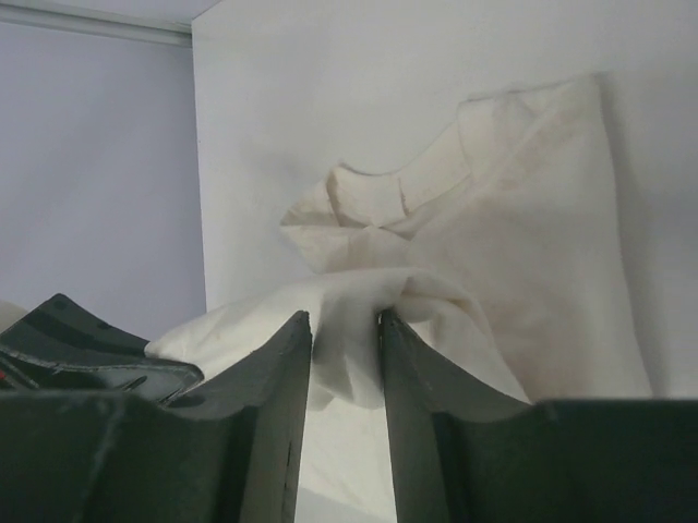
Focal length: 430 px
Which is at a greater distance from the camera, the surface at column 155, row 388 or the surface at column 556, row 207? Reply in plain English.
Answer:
The surface at column 155, row 388, it's more distant.
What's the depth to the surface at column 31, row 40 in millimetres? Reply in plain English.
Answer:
I'd say 597 millimetres.
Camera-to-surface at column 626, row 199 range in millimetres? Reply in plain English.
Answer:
Around 168 millimetres.
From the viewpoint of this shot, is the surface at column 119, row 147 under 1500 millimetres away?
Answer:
yes
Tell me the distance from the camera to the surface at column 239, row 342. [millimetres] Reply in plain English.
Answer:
Estimated at 238 millimetres.
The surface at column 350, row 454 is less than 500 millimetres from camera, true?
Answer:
yes
